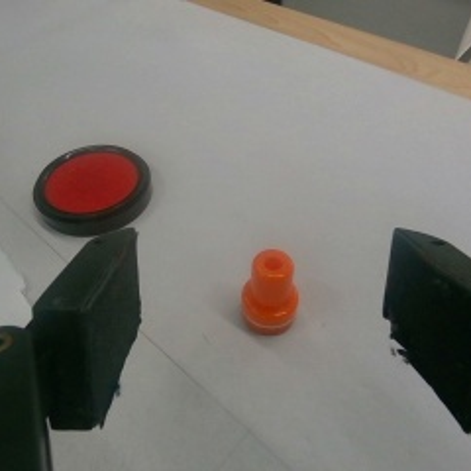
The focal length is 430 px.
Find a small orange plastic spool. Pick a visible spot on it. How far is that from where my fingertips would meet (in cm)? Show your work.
Where the fingertips would meet: pixel (258, 259), depth: about 11.2 cm
Small orange plastic spool: pixel (269, 291), depth: about 18.3 cm
Forward = object depth - fingertip depth = 18.3 - 11.2 = 7.1 cm
Right of the fingertips: about 1.0 cm
Down from the fingertips: about 1.8 cm
Distance = sqrt(forward^2 + right^2 + down^2) = sqrt(7.1^2 + 1.0^2 + 1.8^2) = 7.4 cm
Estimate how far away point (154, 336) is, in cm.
20.0
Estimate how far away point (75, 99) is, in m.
0.342
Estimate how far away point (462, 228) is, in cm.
24.3
